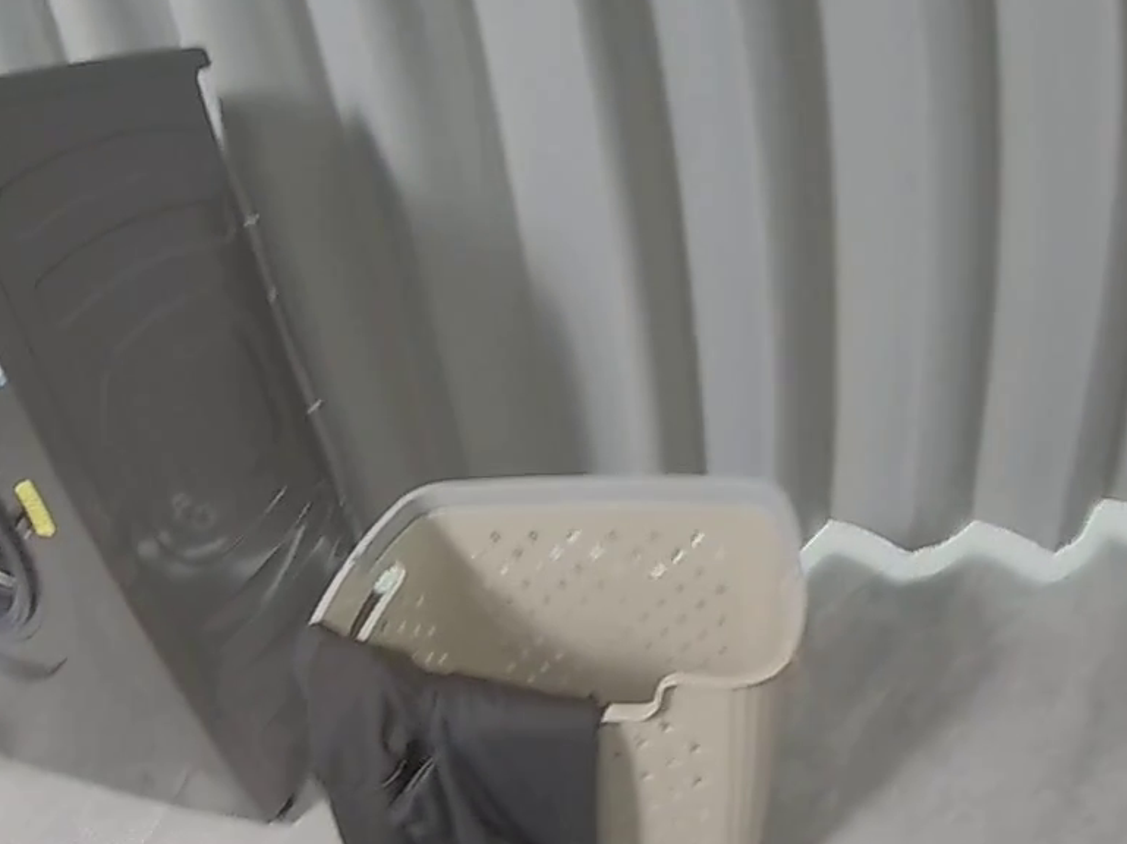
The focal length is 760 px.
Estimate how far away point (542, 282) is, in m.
1.004
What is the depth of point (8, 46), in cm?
92.5
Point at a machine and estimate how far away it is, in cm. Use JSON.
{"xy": [12, 355], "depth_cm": 55.7}
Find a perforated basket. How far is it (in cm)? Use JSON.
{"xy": [657, 597], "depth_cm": 74.4}
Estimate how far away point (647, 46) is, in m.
0.779
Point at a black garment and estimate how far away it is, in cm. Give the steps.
Pixel: (460, 777)
Endpoints: (310, 752), (597, 824)
Size in the image = √((597 − 310)² + (824 − 752)²) = 296 px
True size ≈ 22.8 cm
Distance = focal length × true size ÷ size in the image = 760 × 22.8 ÷ 296 = 58.5 cm
